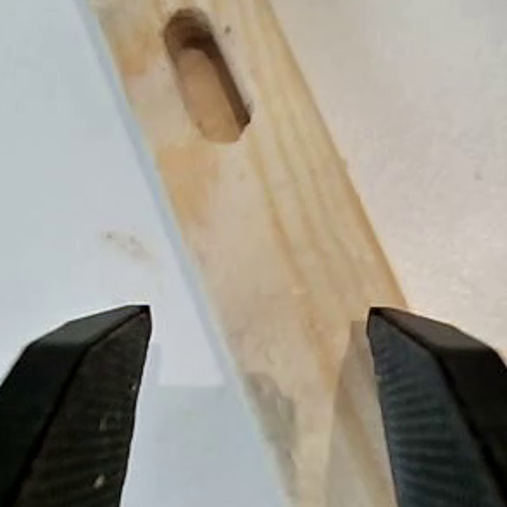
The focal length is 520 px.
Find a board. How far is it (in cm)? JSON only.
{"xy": [292, 266], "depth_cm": 10.8}
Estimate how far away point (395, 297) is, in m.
0.108
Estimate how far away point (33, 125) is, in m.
0.133
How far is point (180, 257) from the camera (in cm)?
12.4
